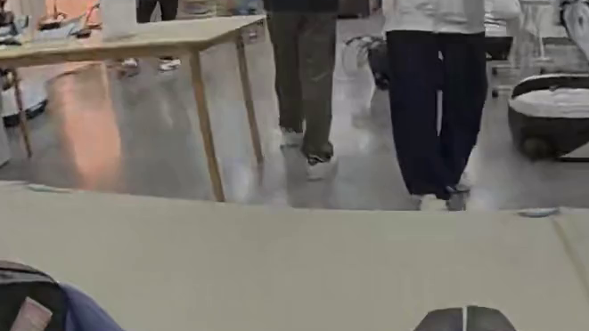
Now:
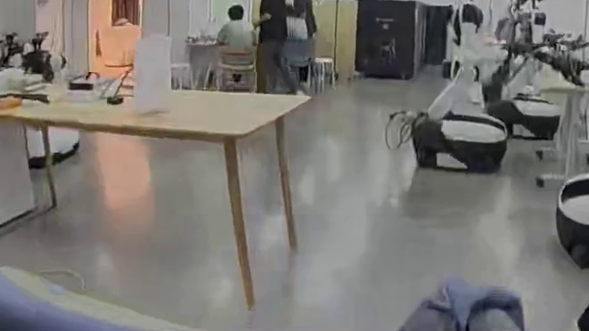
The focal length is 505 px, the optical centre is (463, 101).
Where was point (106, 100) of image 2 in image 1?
[74, 35]
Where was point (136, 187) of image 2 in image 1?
[106, 136]
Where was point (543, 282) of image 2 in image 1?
[498, 178]
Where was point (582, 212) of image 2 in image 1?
[531, 105]
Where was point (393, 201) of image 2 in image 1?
[354, 119]
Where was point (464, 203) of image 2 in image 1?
hidden
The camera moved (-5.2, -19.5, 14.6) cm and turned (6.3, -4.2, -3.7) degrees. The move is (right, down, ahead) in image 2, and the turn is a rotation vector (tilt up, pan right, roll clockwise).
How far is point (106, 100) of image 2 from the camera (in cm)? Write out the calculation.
Same point in image 1: (74, 35)
Lens distortion: too large to triangulate
Depth by eye ≈ 191.6 cm
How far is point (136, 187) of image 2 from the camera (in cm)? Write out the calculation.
Same point in image 1: (106, 136)
Lens distortion: too large to triangulate
Depth by eye ≈ 298.4 cm
